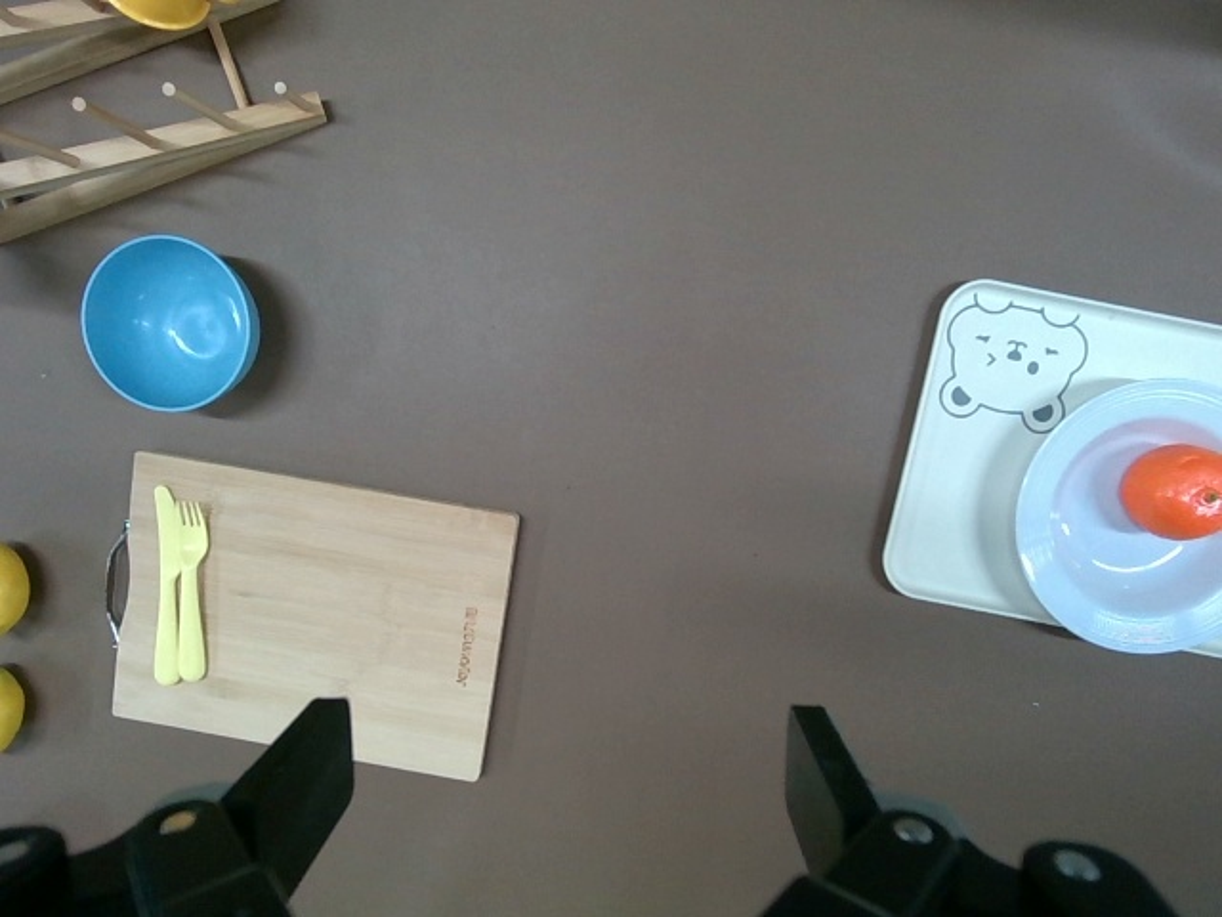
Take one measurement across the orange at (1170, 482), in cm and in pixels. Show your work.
True size ≈ 7.1 cm
Opposite edges: (1170, 446), (1170, 537)
Size in pixels = 537 - 446 = 91 px
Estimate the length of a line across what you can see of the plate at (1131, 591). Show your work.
True size ≈ 21.5 cm
Opposite edges: (1118, 388), (1118, 650)
Size in pixels = 650 - 388 = 262 px
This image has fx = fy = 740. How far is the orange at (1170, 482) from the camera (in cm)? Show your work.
Depth = focal length * true size / size in pixels = 740 * 7.1 / 91 = 57.7 cm
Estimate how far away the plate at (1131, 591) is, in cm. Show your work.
Depth = focal length * true size / size in pixels = 740 * 21.5 / 262 = 60.7 cm
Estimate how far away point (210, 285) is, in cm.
59.6
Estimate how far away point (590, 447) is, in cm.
62.1
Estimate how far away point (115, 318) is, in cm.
58.5
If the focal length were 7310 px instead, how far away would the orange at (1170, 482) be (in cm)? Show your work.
Depth = focal length * true size / size in pixels = 7310 * 7.1 / 91 = 570.3 cm
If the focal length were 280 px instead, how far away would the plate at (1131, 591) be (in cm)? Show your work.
Depth = focal length * true size / size in pixels = 280 * 21.5 / 262 = 23.0 cm
